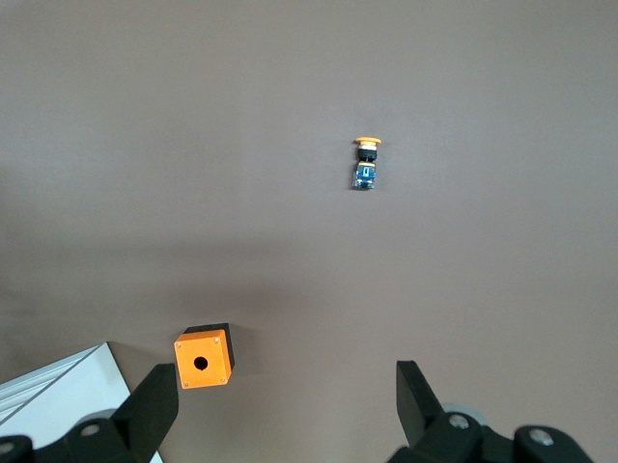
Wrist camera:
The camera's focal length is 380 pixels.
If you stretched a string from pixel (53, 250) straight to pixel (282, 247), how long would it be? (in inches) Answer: around 15.0 in
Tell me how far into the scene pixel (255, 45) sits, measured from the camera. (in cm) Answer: around 57.6 cm
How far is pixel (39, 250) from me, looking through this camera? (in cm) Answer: around 61.6 cm
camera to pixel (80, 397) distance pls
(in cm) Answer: around 52.8 cm
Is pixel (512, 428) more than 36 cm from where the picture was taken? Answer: yep
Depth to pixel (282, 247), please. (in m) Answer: around 0.615 m
